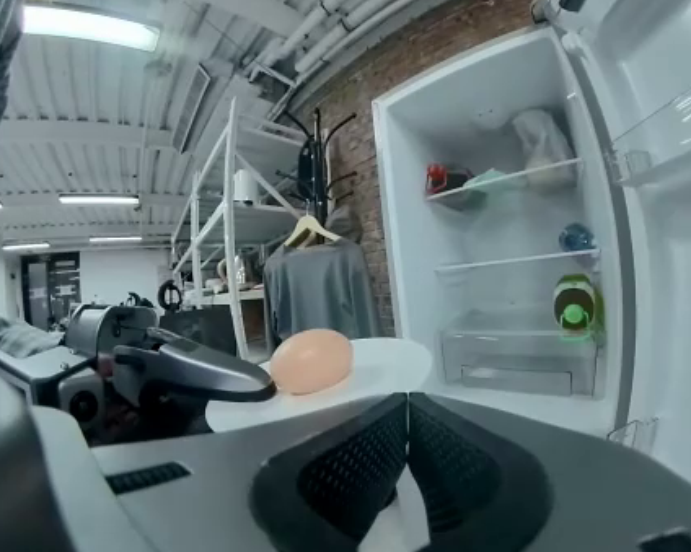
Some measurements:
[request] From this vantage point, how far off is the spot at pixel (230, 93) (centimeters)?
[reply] 173.6 centimeters
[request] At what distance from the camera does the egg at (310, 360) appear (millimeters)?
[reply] 155 millimeters
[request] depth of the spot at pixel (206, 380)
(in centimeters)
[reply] 14.4 centimeters
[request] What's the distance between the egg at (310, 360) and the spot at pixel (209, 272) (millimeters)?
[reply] 2470 millimeters
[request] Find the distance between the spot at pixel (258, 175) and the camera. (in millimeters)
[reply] 1246 millimeters
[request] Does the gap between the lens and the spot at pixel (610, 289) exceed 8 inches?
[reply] Yes
